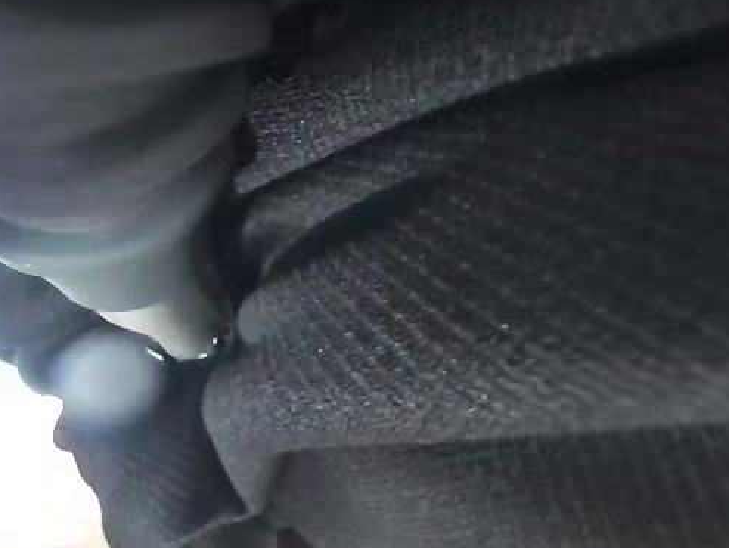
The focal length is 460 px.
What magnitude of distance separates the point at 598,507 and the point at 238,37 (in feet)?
0.23

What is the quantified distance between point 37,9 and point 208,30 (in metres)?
0.01

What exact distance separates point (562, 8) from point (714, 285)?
0.03 meters

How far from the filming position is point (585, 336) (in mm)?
53

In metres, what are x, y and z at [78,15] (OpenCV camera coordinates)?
(-0.026, -0.023, 0.041)

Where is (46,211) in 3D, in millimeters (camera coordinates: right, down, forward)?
(-39, -8, 53)

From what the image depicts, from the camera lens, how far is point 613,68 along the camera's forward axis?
0.179 ft

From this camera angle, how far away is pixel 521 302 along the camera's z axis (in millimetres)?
56

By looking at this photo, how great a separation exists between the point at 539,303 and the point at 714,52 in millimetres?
27

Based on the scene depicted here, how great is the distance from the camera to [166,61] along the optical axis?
0.146ft

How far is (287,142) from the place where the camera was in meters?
0.06

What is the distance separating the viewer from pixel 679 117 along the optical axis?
4.9 cm

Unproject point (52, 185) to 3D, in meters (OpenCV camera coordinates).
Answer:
(-0.036, -0.010, 0.050)

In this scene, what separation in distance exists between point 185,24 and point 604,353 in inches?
2.14

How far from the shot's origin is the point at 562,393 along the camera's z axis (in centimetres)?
5.5

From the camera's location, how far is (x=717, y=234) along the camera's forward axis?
0.05 m

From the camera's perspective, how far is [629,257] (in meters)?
0.05
